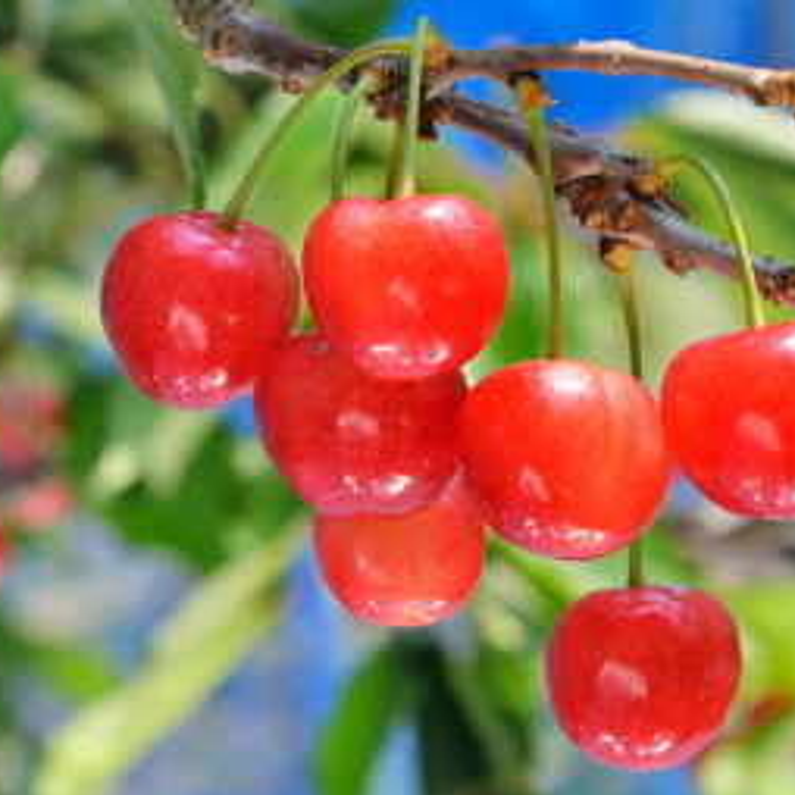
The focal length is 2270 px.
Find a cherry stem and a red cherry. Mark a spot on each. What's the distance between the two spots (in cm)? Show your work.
Cherry stem: at (633, 348), depth ~ 25.6 cm
Red cherry: at (771, 417), depth ~ 23.6 cm
Offset in the image plane ~ 1.5 cm
Depth offset = 25.6 - 23.6 = 2.0 cm
Straight-line distance = sqrt(offset in the image plane**2 + depth offset**2) = sqrt(1.5**2 + 2.0**2) = 2.5 cm
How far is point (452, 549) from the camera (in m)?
0.258
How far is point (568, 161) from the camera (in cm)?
24.7
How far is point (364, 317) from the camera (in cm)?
23.3
